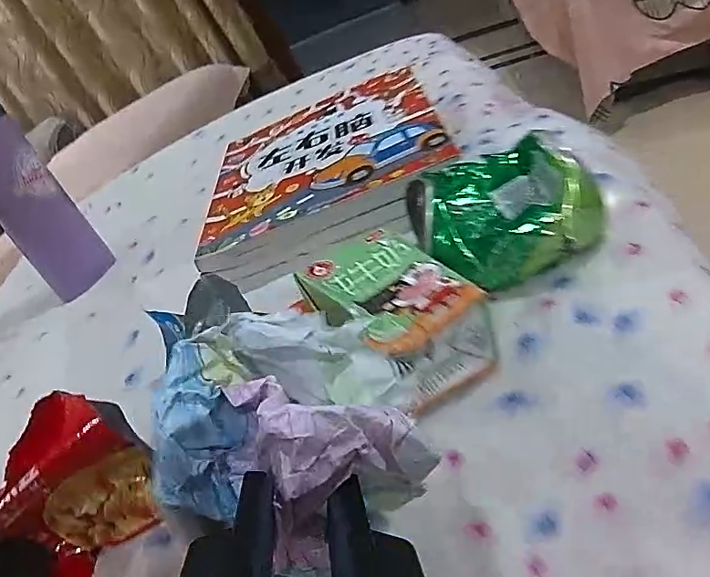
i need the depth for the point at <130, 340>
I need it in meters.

The point at <130, 340> sits about 0.335 meters away.

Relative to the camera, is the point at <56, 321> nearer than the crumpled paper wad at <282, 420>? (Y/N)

N.

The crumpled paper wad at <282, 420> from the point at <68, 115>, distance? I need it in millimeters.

~2586 millimeters

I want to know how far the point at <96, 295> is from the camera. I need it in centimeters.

The point at <96, 295> sits about 41.6 centimeters away.

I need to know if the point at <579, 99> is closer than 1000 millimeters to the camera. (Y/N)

N.

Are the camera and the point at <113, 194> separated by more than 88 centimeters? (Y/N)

N.

